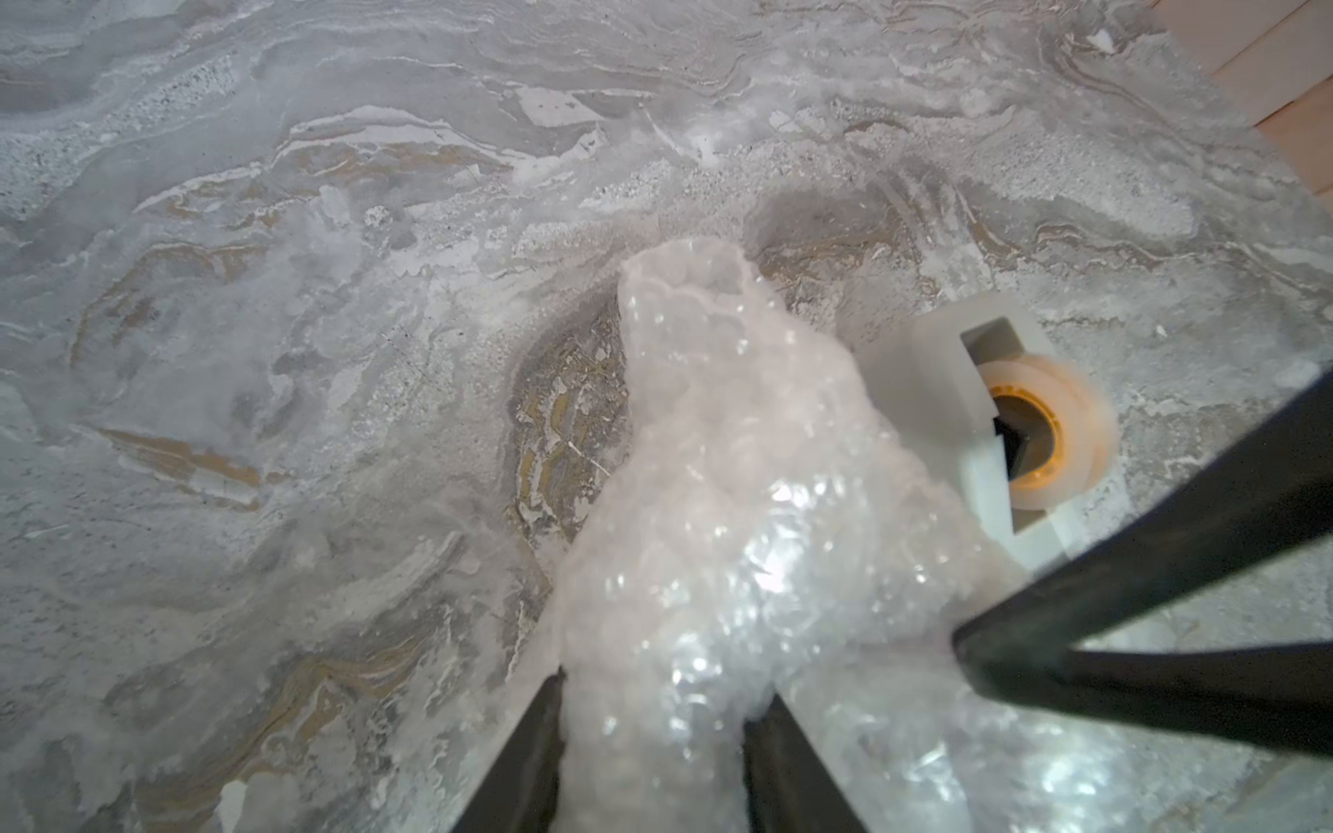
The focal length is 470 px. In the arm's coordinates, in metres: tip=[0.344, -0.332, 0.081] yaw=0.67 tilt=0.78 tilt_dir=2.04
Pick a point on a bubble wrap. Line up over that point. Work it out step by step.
Bubble wrap: pixel (775, 545)
Spot straight below the gripper: (656, 688)
Error right in the image: about 0.020 m
Error up in the image: about 0.026 m
Image right, in the arm's axes = (cos(yaw), sin(yaw)) = (cos(0.67), sin(0.67)) = (0.784, 0.621)
Image up, in the arm's axes = (-sin(yaw), cos(yaw)) = (-0.621, 0.784)
Move = error right * image right + error up * image up = 0.020 * (0.784, 0.621) + 0.026 * (-0.621, 0.784) = (0.000, 0.033) m
Goal = tip + move = (0.344, -0.332) + (0.000, 0.033) = (0.344, -0.299) m
Length of the move = sqrt(0.000^2 + 0.033^2) = 0.033 m
Lined up to begin with (within 0.02 m)? 0.033 >= 0.02, so no
